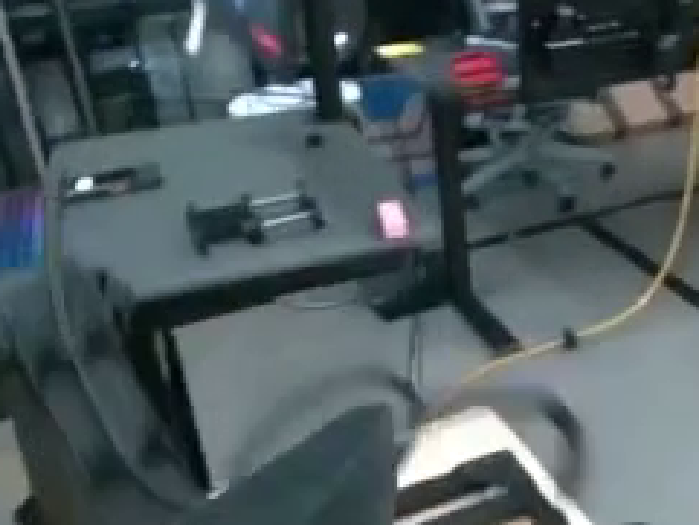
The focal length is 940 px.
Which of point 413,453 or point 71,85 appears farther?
point 71,85

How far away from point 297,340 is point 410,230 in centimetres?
185.5

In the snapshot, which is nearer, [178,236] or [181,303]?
[181,303]

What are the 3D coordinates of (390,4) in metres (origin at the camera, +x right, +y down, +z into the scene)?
(0.175, -1.006, 3.723)

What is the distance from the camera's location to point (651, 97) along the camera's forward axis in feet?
13.082

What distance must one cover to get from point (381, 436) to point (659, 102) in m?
4.197

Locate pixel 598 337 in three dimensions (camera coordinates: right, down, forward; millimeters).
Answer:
(744, 224, 2716)

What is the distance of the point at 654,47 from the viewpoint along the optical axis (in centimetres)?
242.0

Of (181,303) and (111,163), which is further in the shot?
(111,163)

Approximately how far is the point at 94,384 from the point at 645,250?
2.963m

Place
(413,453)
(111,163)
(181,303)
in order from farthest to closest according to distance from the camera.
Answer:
(111,163) → (181,303) → (413,453)

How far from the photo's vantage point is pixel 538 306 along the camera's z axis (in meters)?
2.920

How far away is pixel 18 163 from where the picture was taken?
11.182ft

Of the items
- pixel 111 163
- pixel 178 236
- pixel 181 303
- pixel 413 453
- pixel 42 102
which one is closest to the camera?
pixel 413 453

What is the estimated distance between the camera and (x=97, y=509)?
1.318ft

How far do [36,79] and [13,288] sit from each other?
3.125m

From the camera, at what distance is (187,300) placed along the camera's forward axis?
108.2 centimetres

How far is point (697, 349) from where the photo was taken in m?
2.566

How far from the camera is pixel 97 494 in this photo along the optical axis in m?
0.403

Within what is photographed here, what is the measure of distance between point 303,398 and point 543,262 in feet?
3.379

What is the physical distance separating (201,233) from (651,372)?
1715mm

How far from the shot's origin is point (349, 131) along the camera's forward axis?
4.835 feet

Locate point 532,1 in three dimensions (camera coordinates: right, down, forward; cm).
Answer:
(44.4, -62.8, 223.2)
